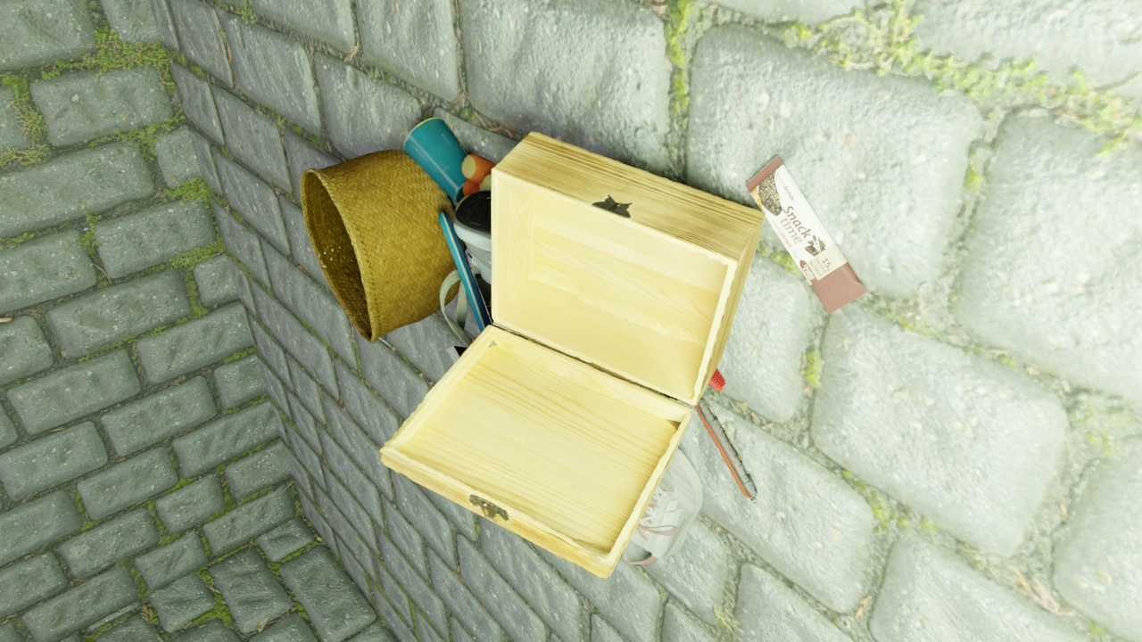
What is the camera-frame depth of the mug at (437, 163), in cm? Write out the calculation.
Opposite edges: (405, 138), (462, 196)
Real size parallel to the image plane ≈ 12.6 cm
Size in pixels = √((462 - 405)² + (196 - 138)²) = 81 px
Focal length ≈ 820 px
Depth = focal length × real size / size in pixels = 820 × 12.6 / 81 = 127.6 cm
